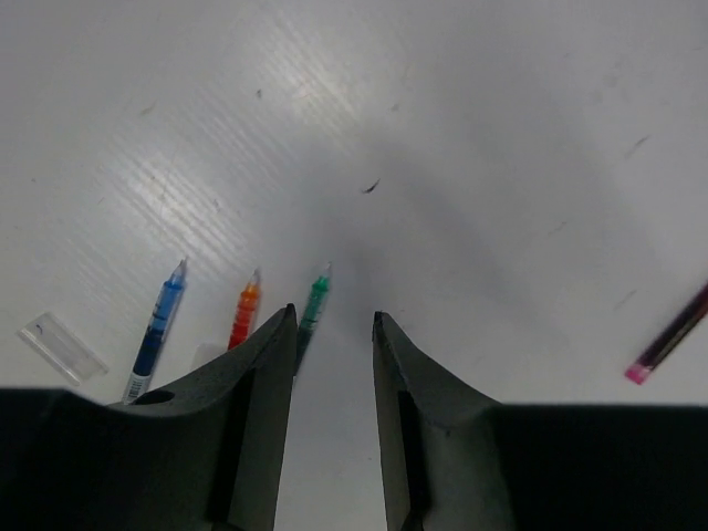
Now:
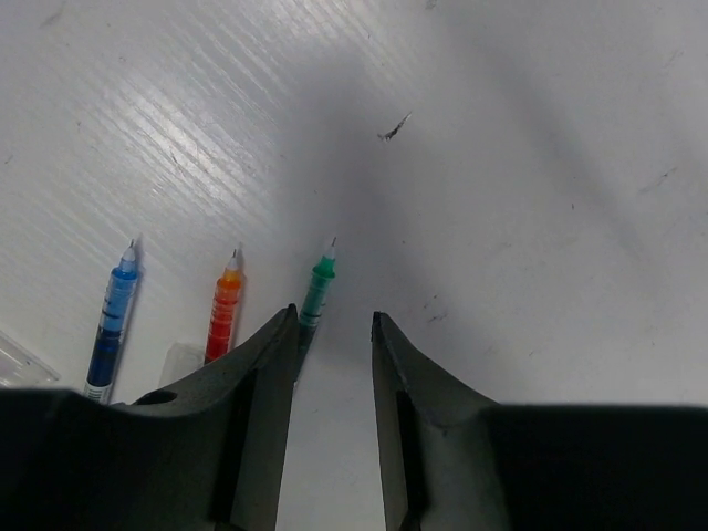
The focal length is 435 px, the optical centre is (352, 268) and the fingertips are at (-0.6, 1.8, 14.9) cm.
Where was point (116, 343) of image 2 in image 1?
[159, 340]
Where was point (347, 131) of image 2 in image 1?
[337, 187]
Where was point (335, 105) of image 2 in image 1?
[331, 170]
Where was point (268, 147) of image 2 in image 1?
[282, 197]
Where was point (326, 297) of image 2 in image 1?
[322, 307]
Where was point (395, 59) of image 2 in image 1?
[371, 141]
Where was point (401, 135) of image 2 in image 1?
[376, 191]
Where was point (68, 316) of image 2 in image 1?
[122, 319]
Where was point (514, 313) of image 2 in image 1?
[464, 324]
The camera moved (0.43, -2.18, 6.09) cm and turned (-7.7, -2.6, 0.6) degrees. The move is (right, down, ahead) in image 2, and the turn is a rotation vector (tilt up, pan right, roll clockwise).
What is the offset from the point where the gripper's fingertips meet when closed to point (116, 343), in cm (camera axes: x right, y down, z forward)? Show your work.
In image 1: (159, 340)
Lens distortion: small
Without the rotation = (159, 340) rotated by (7.7, 2.6, -0.6) degrees = (185, 282)
Shift in x = 185 - 116 = 69 px
Pixels from centre = 185 - 352 = -167 px
Depth = (focal length * move right - pixels from centre * move ahead) / shift = (435 * 0.43 - (-167) * 6.09) / 69 = (187.05 - (-1017.03)) / 69 = 1204.08 / 69 = 17.5 cm
Right of the camera = (x - centre x) * depth / focal length = (116 - 352) * 17.5 / 435 = -9.5 cm
Down from the camera = (y - centre y) * depth / focal length = (343 - 268) * 17.5 / 435 = 3.0 cm
From the fingertips = (right, down, depth) - fingertips = (-9.5, 3.0, 17.5) - (-0.6, 1.8, 14.9) = (-8.9, 1.2, 2.6) cm
Between the fingers? no
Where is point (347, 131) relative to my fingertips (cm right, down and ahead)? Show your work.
In image 1: (337, 187)
Lens distortion: small
Without the rotation = (337, 187) rotated by (7.7, 2.6, -0.6) degrees = (355, 125)
Shift in x = 355 - 347 = 8 px, too small to triangulate
Estimated depth: about 15.1 cm
Right of the camera = (x - centre x) * depth / focal length = (347 - 352) * 15.1 / 435 = -0.2 cm
Down from the camera = (y - centre y) * depth / focal length = (131 - 268) * 15.1 / 435 = -4.8 cm
From the fingertips = (right, down, depth) - fingertips = (-0.2, -4.8, 15.1) - (-0.6, 1.8, 14.9) = (0.4, -6.6, 0.2) cm
Between the fingers? no
